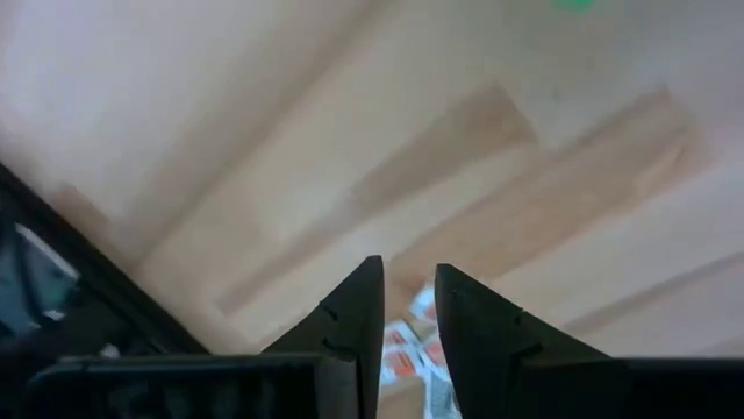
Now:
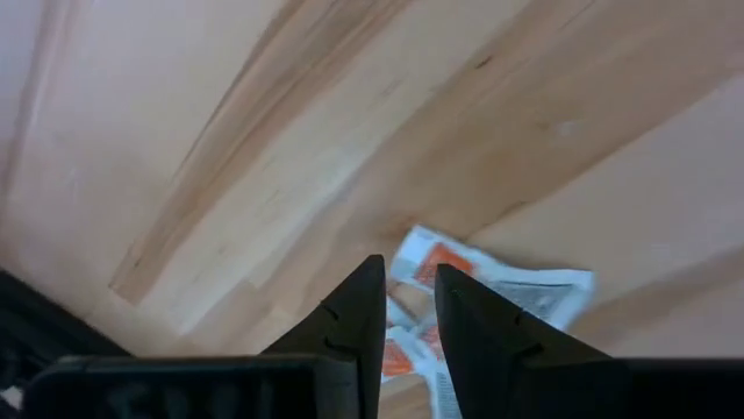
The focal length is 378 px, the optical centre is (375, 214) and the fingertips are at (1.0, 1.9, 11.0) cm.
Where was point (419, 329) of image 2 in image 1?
[423, 345]
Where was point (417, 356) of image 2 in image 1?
[420, 363]
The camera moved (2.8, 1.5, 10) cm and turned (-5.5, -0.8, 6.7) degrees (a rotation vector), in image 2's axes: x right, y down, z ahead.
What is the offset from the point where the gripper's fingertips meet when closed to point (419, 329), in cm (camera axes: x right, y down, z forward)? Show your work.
Match in image 1: (423, 345)
Lens distortion: small, but the parallax is too slight for a reliable depth
Estimated depth ≈ 15.3 cm
Right of the camera = (x - centre x) * depth / focal length = (419 - 375) * 15.3 / 378 = 1.8 cm
Down from the camera = (y - centre y) * depth / focal length = (329 - 214) * 15.3 / 378 = 4.7 cm
Offset = (right, down, depth) - fingertips = (1.8, 4.7, 15.3) - (1.0, 1.9, 11.0) = (0.8, 2.8, 4.3) cm
Would closing now pinch that exact spot? no
